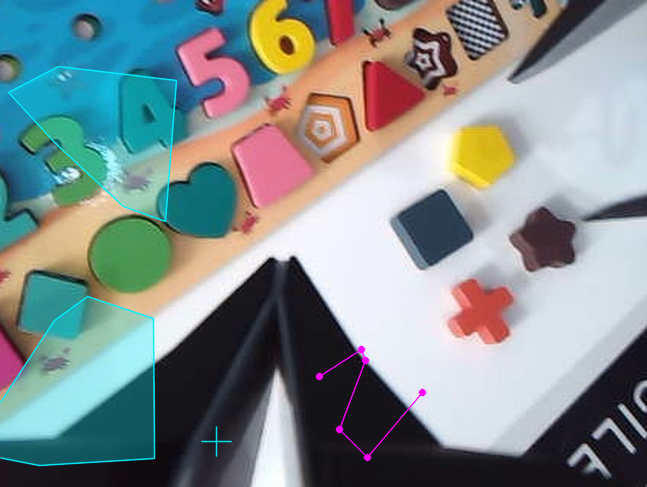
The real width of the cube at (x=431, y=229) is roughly 35 millimeters.
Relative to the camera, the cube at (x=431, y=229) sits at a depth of 357 millimeters.
